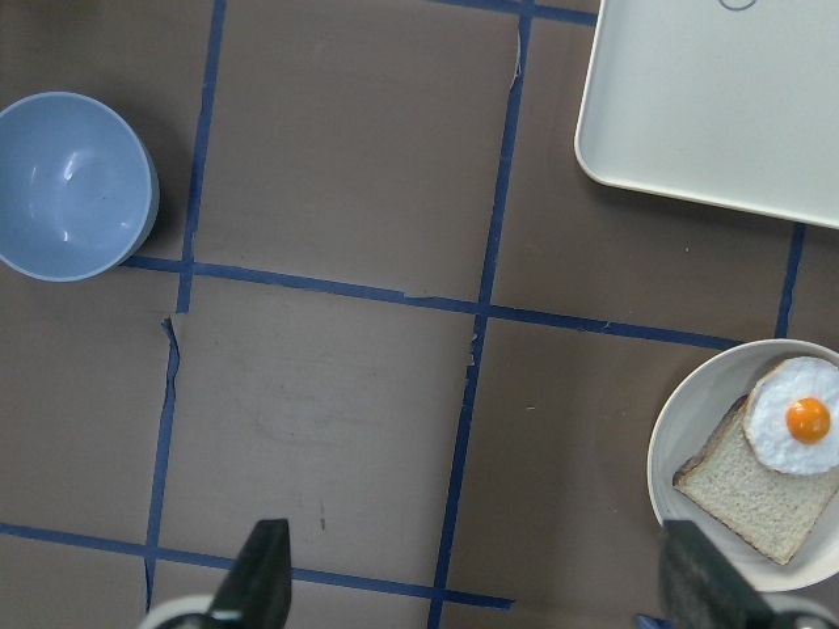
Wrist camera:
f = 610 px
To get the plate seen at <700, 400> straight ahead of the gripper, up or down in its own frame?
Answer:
down
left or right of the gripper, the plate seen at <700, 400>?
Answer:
right
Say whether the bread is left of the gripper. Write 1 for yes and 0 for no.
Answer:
0
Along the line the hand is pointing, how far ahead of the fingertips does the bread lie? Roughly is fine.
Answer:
~12 inches
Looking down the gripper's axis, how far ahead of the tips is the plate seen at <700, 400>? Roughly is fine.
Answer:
~13 inches
